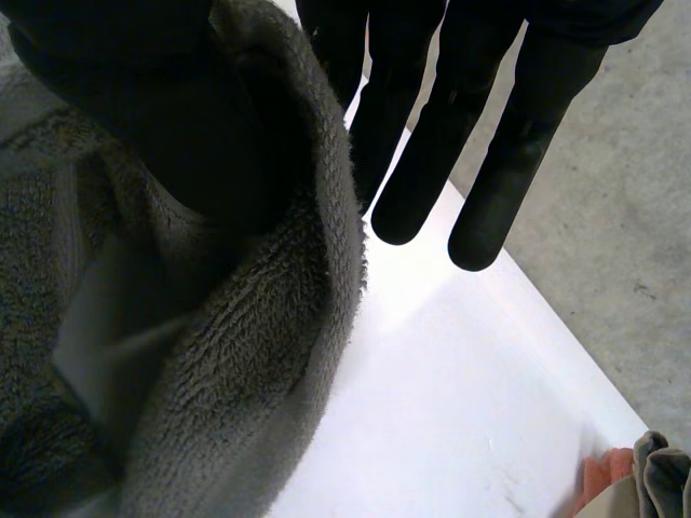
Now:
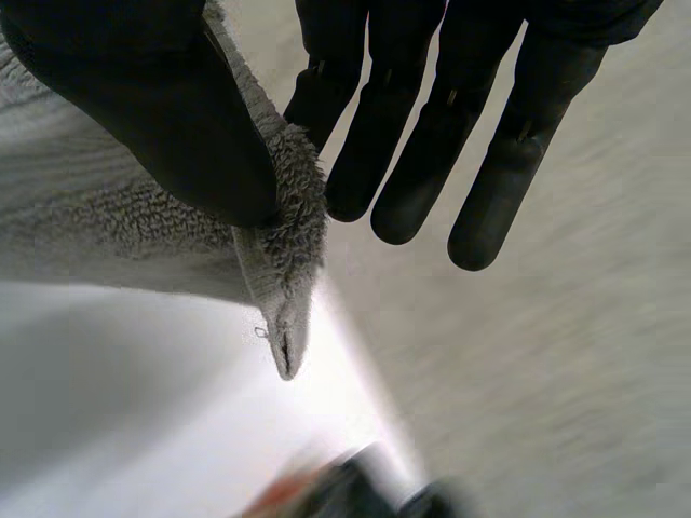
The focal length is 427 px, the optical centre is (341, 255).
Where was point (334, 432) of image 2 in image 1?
[596, 420]
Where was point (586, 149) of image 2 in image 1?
out of view
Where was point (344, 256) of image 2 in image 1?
[545, 252]
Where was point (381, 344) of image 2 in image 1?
[602, 334]
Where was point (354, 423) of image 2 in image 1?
[606, 413]
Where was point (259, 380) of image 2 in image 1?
[529, 372]
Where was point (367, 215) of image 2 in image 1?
[565, 208]
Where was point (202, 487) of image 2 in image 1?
[536, 467]
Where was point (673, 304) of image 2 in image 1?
out of view
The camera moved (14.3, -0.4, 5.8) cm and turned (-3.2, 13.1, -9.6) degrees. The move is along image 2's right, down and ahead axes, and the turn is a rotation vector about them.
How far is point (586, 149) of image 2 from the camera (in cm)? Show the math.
Same point in image 1: out of view, so can't triangulate
Depth by eye: about 46.8 cm
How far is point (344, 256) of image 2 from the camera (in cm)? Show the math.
Same point in image 1: (545, 252)
Lens distortion: small
Without the rotation = (545, 252) rotated by (3.2, -13.1, 9.6) degrees = (435, 253)
Disparity in x = 435 - 344 = 91 px
Pixels from centre = 435 - 341 = 94 px
Depth = (focal length * move right - pixels from centre * move ahead) / disparity = (427 * 14.3 - 94 * 5.8) / 91 = (6106.1 - 545.2) / 91 = 5560.9 / 91 = 61.1 cm
